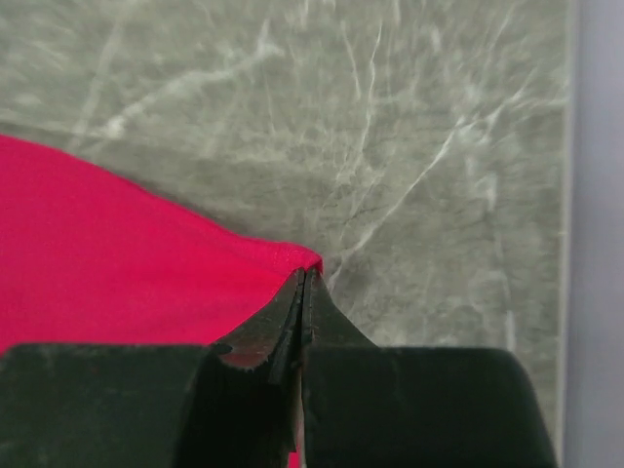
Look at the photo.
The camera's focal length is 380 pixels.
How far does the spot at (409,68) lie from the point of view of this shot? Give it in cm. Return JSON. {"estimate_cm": 31.5}
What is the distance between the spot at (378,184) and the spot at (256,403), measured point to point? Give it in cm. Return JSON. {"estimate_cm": 26.7}
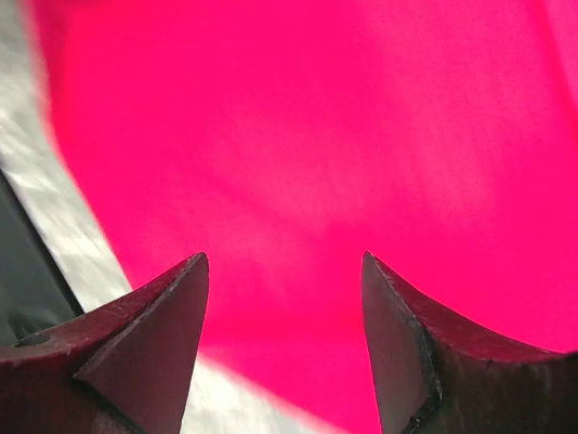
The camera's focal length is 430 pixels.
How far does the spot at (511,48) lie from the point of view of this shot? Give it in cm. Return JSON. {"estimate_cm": 22.7}
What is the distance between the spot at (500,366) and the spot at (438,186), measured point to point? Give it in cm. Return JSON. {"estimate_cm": 21.8}
